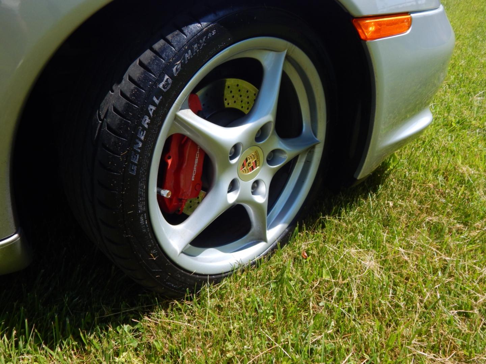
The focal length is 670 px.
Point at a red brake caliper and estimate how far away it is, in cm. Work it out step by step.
Pixel: (181, 168)
Edge pixels: (173, 212), (195, 93)
Apparent span = √((195 − 173)² + (212 − 93)²) = 121 px
Physical span ≈ 23.2 cm
Depth = focal length × physical span / apparent span = 670 × 23.2 / 121 = 128.5 cm
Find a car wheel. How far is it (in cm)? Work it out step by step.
Pixel: (205, 148)
Edge pixels: (122, 268), (297, 18)
Apparent span = √((297 − 122)² + (268 − 18)²) = 305 px
Physical span ≈ 58.2 cm
Depth = focal length × physical span / apparent span = 670 × 58.2 / 305 = 127.8 cm
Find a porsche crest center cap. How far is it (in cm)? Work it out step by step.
Pixel: (250, 163)
Edge pixels: (243, 180), (257, 146)
Apparent span = √((257 − 243)² + (180 − 146)²) = 37 px
Physical span ≈ 7.4 cm
Depth = focal length × physical span / apparent span = 670 × 7.4 / 37 = 134.0 cm
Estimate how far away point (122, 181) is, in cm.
113.1
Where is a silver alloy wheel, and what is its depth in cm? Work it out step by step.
Pixel: (229, 167)
Edge pixels: (194, 272), (295, 46)
Apparent span = √((295 − 194)² + (272 − 46)²) = 248 px
Physical span ≈ 48.9 cm
Depth = focal length × physical span / apparent span = 670 × 48.9 / 248 = 132.1 cm
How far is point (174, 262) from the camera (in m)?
1.27
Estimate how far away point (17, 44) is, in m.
0.99
